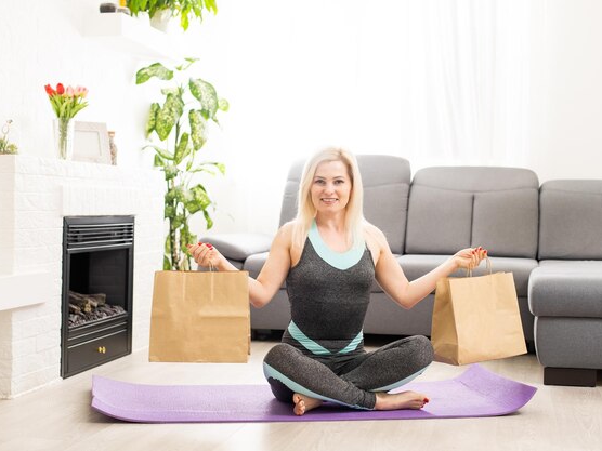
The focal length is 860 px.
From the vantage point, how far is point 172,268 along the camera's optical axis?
5.06 meters

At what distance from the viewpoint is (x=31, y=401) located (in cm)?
304

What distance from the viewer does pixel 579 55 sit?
16.6 ft

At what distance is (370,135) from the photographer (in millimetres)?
5365

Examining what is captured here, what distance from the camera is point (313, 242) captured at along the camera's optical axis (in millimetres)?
2928

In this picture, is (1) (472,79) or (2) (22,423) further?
(1) (472,79)

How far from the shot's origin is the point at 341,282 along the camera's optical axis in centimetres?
287

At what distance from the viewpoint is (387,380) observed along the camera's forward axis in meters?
2.82

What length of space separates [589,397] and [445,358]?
2.41 feet

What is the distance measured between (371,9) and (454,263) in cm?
288

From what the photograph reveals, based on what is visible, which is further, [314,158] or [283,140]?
[283,140]

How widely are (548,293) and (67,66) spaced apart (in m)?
2.43

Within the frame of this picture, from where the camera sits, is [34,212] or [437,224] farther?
[437,224]

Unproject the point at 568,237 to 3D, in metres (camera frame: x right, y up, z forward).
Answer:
(1.43, -0.06, 4.57)

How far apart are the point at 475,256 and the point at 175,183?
2989 mm

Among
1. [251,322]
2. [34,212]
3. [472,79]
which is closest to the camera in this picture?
[34,212]

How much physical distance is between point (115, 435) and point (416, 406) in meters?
0.99

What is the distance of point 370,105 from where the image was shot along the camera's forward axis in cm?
536

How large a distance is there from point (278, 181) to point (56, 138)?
2.06 m

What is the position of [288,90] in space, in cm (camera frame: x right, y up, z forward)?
(-8, 86, 542)

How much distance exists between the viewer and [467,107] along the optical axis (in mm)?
5203

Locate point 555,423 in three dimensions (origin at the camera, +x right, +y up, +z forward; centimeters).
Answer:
(83, -64, 279)

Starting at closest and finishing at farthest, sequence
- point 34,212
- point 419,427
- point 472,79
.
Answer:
point 419,427 < point 34,212 < point 472,79
